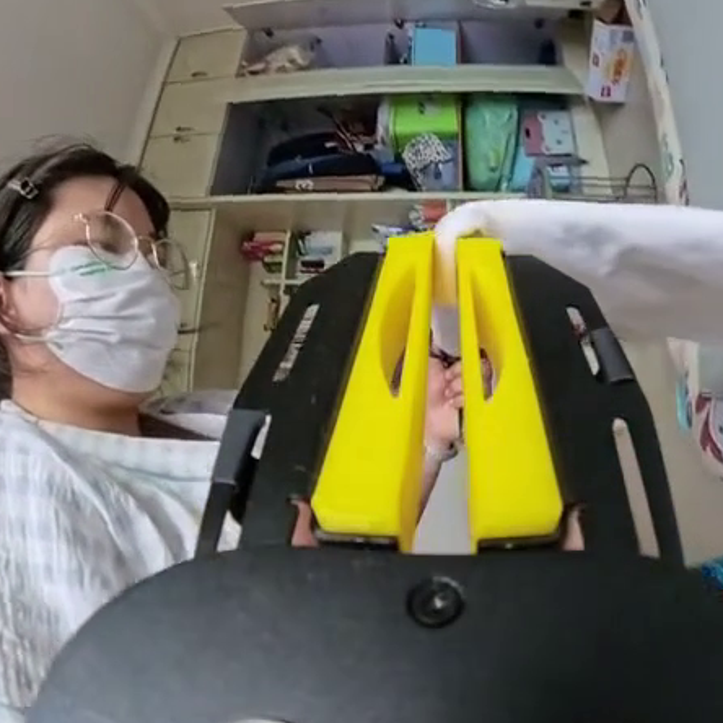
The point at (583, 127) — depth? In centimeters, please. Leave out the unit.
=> 319.2
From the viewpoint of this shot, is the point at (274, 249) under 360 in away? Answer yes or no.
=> yes
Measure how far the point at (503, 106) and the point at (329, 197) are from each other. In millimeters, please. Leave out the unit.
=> 1682
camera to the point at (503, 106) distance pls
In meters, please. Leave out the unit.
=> 3.296
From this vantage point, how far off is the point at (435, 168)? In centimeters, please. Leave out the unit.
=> 345.9
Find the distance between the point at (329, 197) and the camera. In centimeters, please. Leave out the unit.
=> 351.2
